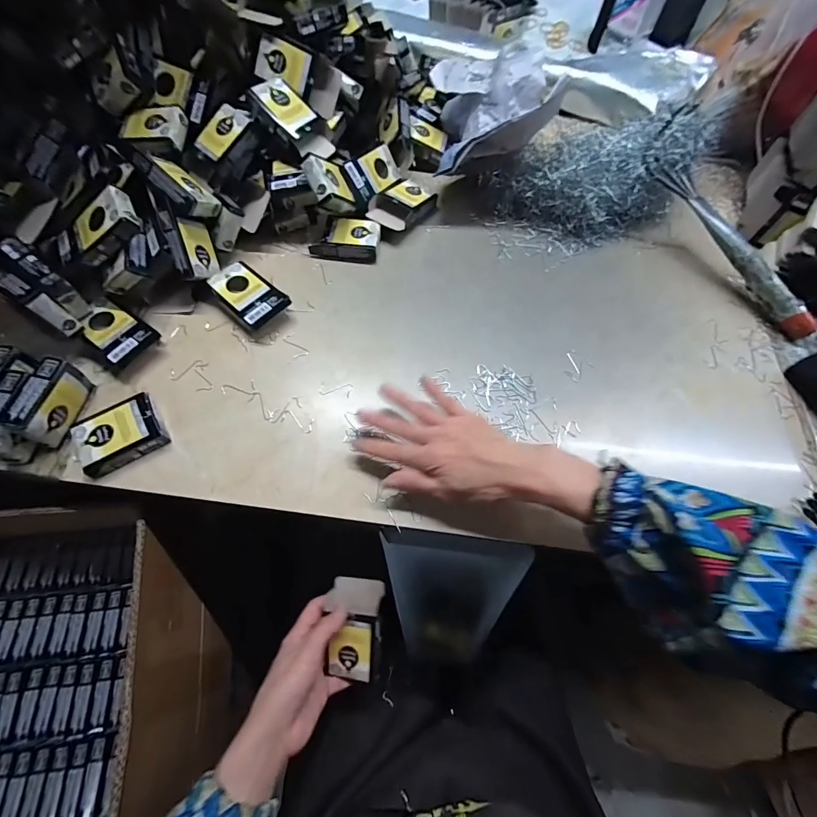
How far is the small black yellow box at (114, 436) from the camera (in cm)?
37.3
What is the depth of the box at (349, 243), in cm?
49.4
